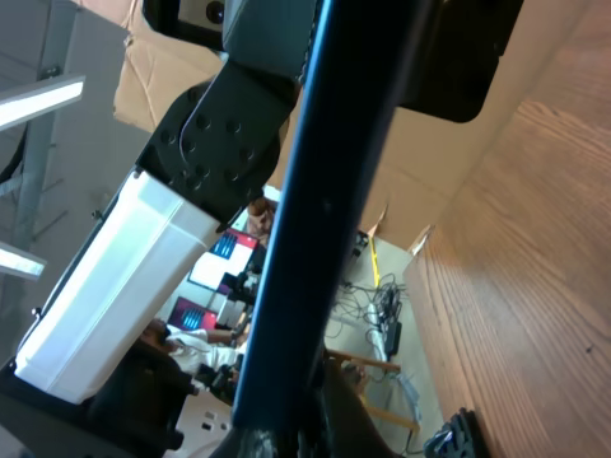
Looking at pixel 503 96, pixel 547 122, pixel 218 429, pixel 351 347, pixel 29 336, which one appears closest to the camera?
pixel 29 336

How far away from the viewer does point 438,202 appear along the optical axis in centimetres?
84.3

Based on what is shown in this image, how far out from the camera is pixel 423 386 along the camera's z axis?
6.387ft

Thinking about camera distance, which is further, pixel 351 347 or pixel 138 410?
pixel 351 347

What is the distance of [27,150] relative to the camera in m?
3.214

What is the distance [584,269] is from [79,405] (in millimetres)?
504

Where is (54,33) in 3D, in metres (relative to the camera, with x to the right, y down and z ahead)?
(-2.046, -1.594, 3.377)

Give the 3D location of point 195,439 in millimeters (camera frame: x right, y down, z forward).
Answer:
(-81, 156, 306)

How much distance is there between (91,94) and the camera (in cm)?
356.0

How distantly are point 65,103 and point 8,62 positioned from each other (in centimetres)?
76.1

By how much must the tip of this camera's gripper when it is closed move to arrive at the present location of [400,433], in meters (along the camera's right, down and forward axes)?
(0.451, 0.938, 1.850)

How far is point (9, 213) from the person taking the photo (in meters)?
3.288

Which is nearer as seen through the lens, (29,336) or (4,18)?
(29,336)

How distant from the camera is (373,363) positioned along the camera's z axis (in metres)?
2.322

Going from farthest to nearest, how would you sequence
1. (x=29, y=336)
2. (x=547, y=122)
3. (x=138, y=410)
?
(x=547, y=122) > (x=138, y=410) > (x=29, y=336)

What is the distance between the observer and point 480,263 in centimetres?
64.7

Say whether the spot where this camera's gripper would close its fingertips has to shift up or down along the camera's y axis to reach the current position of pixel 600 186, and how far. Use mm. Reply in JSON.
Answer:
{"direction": "up", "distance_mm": 86}

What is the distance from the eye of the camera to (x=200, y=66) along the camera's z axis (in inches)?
29.47

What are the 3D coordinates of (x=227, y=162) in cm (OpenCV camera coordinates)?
(-3.6, -3.1, 19.3)

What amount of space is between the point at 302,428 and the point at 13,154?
3875 mm

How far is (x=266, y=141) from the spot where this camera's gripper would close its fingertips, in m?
0.121

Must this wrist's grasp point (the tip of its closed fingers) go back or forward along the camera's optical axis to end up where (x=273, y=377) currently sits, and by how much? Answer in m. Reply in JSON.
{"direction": "back", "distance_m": 0.027}

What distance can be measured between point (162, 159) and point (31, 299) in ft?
14.281

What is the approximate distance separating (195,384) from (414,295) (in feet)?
1.836

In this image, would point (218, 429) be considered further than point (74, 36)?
No

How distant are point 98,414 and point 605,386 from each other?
436 millimetres

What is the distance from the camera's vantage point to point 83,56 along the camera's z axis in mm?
3520
